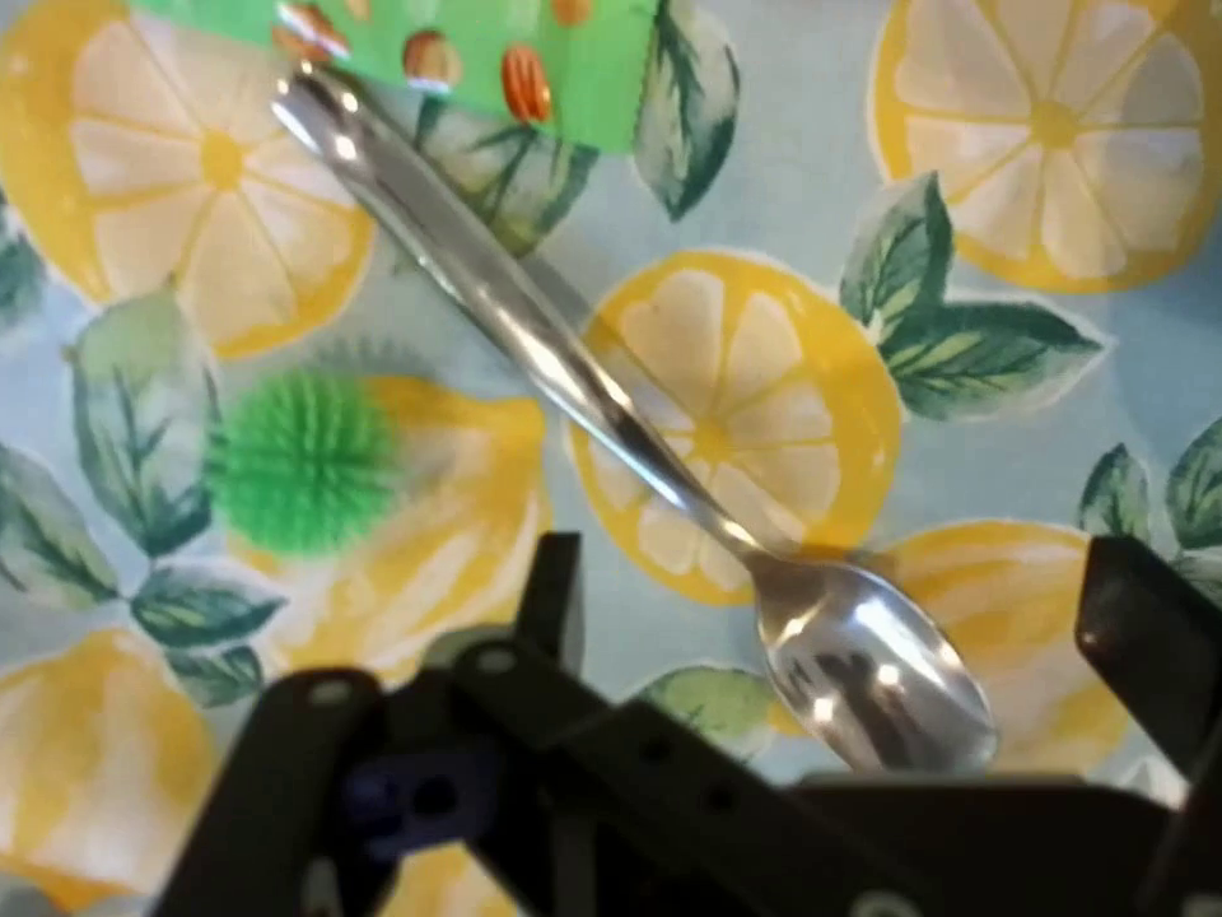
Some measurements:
Prompt: how wide would u say the spiky green ball near (301, 461) is
Reply in plain English.
Response: To fit around the spiky green ball near (301, 461), the fingers should spread 4.2 cm.

Prompt: How far away does the glossy metal spoon near (637, 440) sit from the point where this was shot? Reply in plain English.
Response: Looking through the camera, the glossy metal spoon near (637, 440) is about 20.6 cm away.

Prompt: Estimate the distance from the camera to the spiky green ball near (301, 461). Reply in plain English.
Response: The z-distance from the camera to the spiky green ball near (301, 461) is 21.0 cm.

Prompt: Find the distance between the spiky green ball near (301, 461) and the glossy metal spoon near (637, 440). Reply in plain English.
Response: As the crow flies, the spiky green ball near (301, 461) to the glossy metal spoon near (637, 440) is 7.6 cm.

